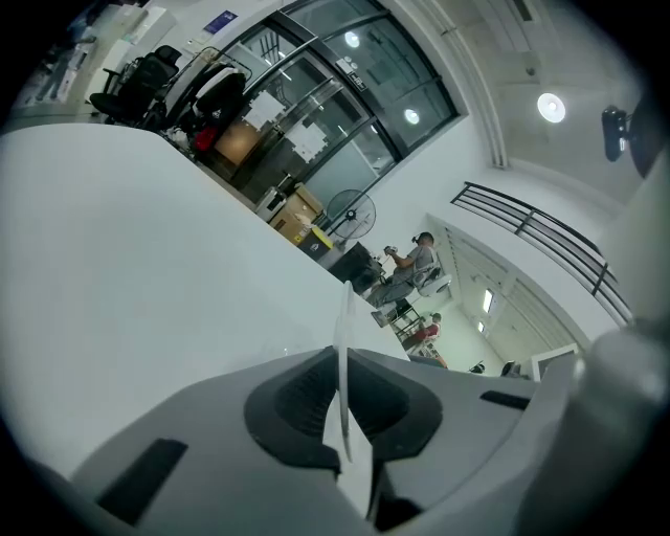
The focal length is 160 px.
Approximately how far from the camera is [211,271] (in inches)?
7.35

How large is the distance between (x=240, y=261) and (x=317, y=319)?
0.608 ft

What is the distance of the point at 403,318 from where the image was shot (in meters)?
4.55

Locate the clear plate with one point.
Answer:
[344,315]

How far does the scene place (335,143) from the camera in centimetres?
219.0

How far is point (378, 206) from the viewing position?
2679 millimetres

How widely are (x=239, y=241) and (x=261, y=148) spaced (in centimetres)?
267.9

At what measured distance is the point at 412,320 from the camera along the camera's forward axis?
4.58 meters

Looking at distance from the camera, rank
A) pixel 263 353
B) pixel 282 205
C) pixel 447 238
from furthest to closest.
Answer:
pixel 447 238 > pixel 282 205 > pixel 263 353

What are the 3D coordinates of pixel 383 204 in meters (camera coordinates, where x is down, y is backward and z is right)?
(-1.204, -2.679, 0.898)

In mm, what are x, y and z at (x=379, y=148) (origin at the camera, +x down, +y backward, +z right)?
(-2215, -2375, 816)

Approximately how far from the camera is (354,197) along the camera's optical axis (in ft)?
9.26

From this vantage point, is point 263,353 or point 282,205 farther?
point 282,205

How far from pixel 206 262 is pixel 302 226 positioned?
6.419ft

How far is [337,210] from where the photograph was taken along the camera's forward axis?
2.92 m

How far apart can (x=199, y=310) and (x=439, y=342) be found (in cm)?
677.4

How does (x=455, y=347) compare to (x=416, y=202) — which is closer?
(x=416, y=202)

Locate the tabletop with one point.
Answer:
(126, 261)

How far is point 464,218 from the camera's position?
234.0 centimetres
